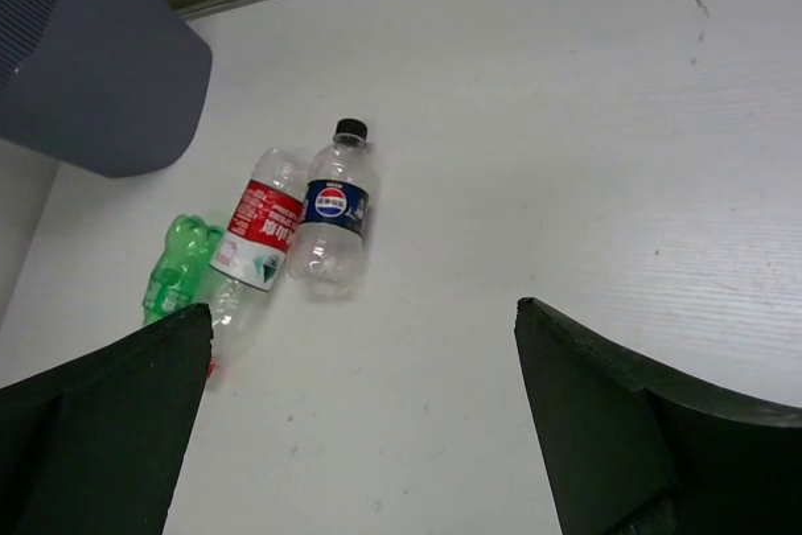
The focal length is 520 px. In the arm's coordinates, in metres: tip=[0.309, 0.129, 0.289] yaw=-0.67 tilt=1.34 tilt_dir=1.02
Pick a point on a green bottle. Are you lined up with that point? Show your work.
Green bottle: pixel (192, 241)
Going straight down, the gripper lands at: (552, 410)
Gap right in the picture ≈ -0.313 m
Gap up in the picture ≈ 0.177 m
Picture right, in the arm's axes = (cos(yaw), sin(yaw)) = (cos(-0.67), sin(-0.67)) = (0.784, -0.621)
Picture up, in the arm's axes = (-sin(yaw), cos(yaw)) = (0.621, 0.784)
Move = gap right × picture right + gap up × picture up = -0.313 × (0.784, -0.621) + 0.177 × (0.621, 0.784) = (-0.135, 0.333) m
New position = tip + move = (0.309, 0.129) + (-0.135, 0.333) = (0.174, 0.462) m
Length of the move = √((-0.135)² + 0.333²) = 0.359 m
Lined up (within 0.02 m)? 0.359 ≥ 0.02, so no
